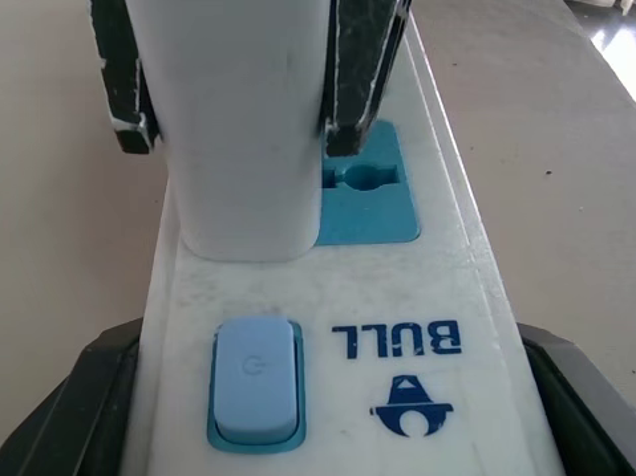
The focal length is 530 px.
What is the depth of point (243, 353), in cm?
7.5
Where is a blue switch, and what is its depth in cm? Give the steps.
Pixel: (255, 382)
Edge pixels: (256, 316), (256, 452)
Span in the image = 452 - 316 = 136 px
Physical span ≈ 2.0 cm
Distance from the camera = focal length · physical span / span in the image = 530 · 2.0 / 136 = 7.8 cm
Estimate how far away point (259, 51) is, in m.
0.062
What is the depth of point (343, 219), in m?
0.093
